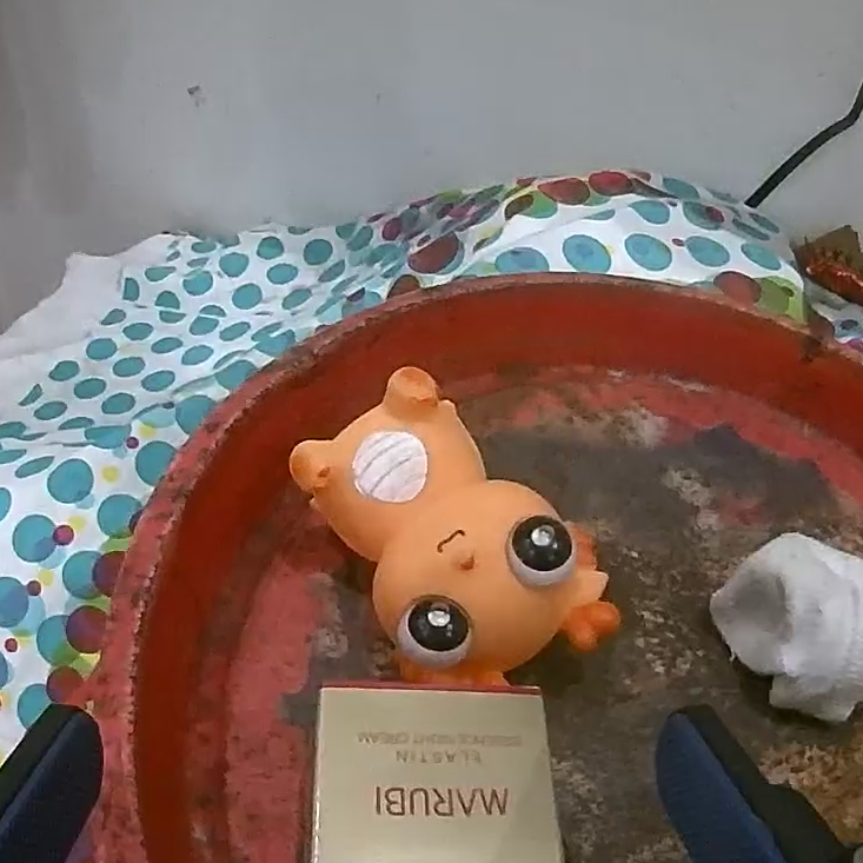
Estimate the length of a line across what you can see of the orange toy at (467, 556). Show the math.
Actual size ≈ 7.1 cm
Endpoints: (383, 402), (525, 660)
Apparent size = √((525 - 383)² + (660 - 402)²) = 294 px
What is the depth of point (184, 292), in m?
0.531
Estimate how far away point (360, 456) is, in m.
0.176
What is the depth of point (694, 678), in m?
0.187
